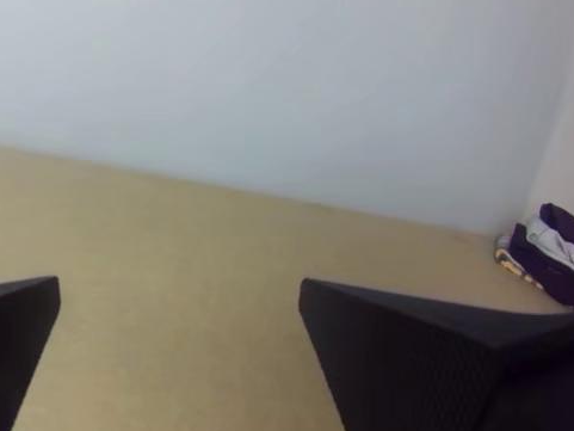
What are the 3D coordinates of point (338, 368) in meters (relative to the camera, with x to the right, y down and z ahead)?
(0.014, 0.037, 0.096)

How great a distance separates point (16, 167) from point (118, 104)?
28.3 cm

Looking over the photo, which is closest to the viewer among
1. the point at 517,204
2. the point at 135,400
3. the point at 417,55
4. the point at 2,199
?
the point at 135,400

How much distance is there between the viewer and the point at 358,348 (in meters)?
0.087

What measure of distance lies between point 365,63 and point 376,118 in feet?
0.380

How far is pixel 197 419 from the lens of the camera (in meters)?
0.222

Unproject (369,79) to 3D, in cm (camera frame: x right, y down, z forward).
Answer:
(17.3, -26.1, 77.8)

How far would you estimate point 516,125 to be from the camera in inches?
38.47

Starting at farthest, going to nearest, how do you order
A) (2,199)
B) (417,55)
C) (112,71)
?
(417,55) → (112,71) → (2,199)

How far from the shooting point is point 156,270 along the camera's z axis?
1.130 feet

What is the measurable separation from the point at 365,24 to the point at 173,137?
0.429m

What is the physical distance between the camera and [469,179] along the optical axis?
3.248 feet

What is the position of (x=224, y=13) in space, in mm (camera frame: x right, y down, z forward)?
(-93, -345, 641)

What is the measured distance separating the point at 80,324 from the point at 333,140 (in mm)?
647

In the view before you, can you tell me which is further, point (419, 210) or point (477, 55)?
point (419, 210)

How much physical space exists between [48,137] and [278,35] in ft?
1.510

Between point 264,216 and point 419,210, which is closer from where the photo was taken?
point 264,216

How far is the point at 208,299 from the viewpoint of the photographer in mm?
336

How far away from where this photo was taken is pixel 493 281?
609 mm

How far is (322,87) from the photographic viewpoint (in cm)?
75.5

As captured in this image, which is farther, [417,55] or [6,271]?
[417,55]

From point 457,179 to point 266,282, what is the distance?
0.751 meters

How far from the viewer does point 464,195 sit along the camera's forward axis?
1.006 meters
